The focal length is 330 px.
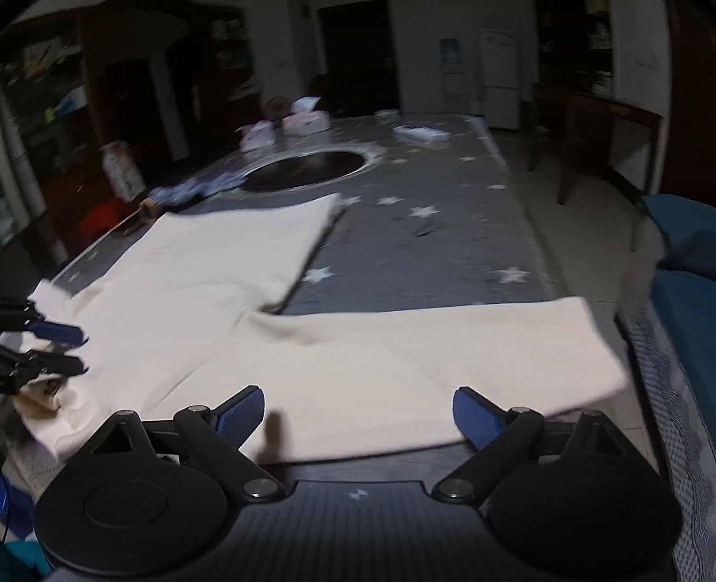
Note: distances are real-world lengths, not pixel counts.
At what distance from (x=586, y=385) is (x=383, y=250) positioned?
0.196m

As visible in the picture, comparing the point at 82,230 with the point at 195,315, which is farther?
the point at 82,230

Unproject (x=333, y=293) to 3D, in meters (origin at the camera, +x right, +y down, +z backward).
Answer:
(-0.018, -0.012, -0.248)

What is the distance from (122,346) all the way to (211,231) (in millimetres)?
187

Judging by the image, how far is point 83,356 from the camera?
215 mm

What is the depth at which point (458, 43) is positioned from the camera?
10.756 feet

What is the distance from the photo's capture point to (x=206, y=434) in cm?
7.4

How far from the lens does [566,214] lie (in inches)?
68.00

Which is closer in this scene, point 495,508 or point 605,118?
point 495,508

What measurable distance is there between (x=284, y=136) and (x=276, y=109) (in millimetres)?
3562

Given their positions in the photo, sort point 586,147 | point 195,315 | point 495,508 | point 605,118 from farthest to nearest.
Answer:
point 586,147, point 605,118, point 195,315, point 495,508

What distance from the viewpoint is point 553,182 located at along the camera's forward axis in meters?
2.135

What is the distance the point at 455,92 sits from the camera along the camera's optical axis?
375.3 centimetres

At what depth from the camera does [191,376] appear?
0.611 feet

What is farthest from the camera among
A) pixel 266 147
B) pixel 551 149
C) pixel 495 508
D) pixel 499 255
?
pixel 551 149

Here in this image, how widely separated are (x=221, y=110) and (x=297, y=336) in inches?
159.82

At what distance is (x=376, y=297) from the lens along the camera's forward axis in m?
0.238

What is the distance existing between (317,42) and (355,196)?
4.923 meters

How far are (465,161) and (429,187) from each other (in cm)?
14.3

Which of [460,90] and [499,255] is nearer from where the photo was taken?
[499,255]

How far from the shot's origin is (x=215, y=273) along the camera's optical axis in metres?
0.284

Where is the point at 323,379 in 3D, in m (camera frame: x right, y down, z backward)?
(-0.019, 0.038, -0.178)

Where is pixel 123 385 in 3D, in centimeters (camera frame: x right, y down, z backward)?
(-16.4, 5.3, -18.6)
